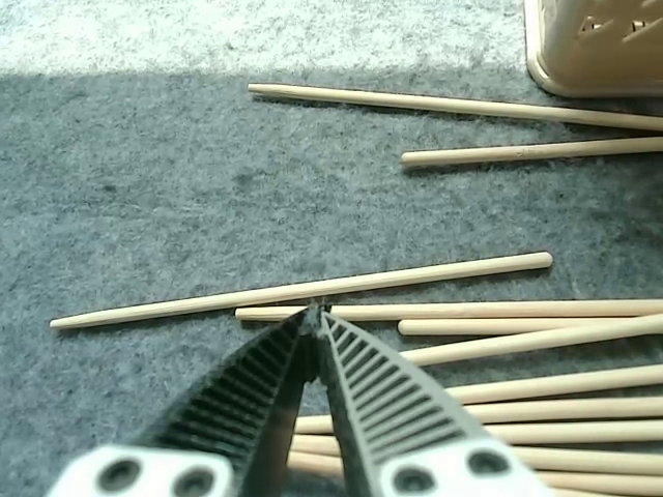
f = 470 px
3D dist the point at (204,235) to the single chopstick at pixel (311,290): 5.4 centimetres.
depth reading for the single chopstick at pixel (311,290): 17.5 centimetres.
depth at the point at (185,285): 18.8 centimetres.
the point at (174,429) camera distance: 8.4 centimetres.
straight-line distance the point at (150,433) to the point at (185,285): 10.9 centimetres.
